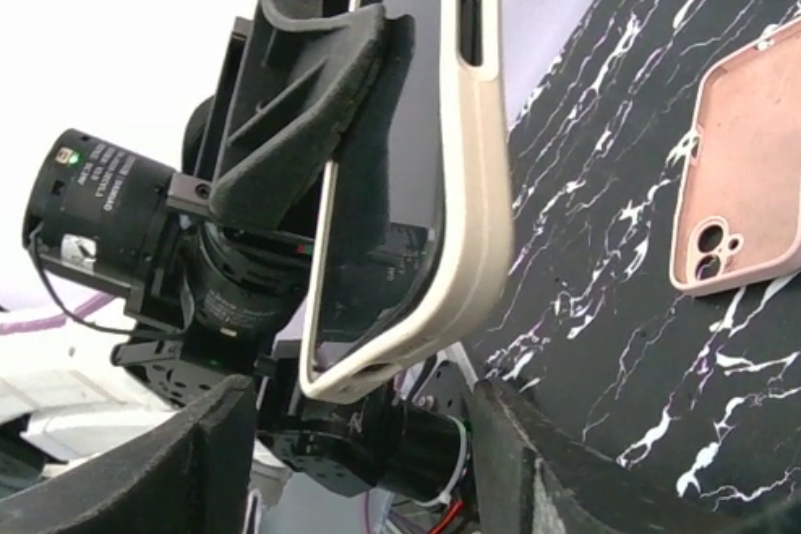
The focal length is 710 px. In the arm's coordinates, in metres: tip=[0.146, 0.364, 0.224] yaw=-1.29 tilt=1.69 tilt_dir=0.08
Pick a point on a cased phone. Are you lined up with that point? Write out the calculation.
Cased phone: at (422, 158)
Where the gripper would land if it went straight down: (360, 393)
Gap right in the image ≈ 0.050 m
Gap up in the image ≈ 0.003 m
Image right, in the arm's axes = (cos(yaw), sin(yaw)) = (cos(-1.29), sin(-1.29)) = (0.277, -0.961)
Image up, in the arm's axes = (-sin(yaw), cos(yaw)) = (0.961, 0.277)
Move = gap right × image right + gap up × image up = 0.050 × (0.277, -0.961) + 0.003 × (0.961, 0.277) = (0.017, -0.047) m
Target = tip + move = (0.146, 0.364) + (0.017, -0.047) = (0.163, 0.317) m
Distance to move = √(0.017² + (-0.047)²) = 0.050 m
Lined up (within 0.02 m)? 0.050 ≥ 0.02, so no
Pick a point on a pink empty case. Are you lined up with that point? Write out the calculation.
Pink empty case: at (751, 150)
Where the gripper would land if it went straight down: (360, 393)
Gap right in the image ≈ 0.067 m
Gap up in the image ≈ 0.231 m
Image right, in the arm's axes = (cos(yaw), sin(yaw)) = (cos(-1.29), sin(-1.29)) = (0.277, -0.961)
Image up, in the arm's axes = (-sin(yaw), cos(yaw)) = (0.961, 0.277)
Move = gap right × image right + gap up × image up = 0.067 × (0.277, -0.961) + 0.231 × (0.961, 0.277) = (0.241, 0.000) m
Target = tip + move = (0.146, 0.364) + (0.241, 0.000) = (0.387, 0.364) m
Distance to move = √(0.241² + 0.000²) = 0.241 m
Lined up (within 0.02 m)? 0.241 ≥ 0.02, so no
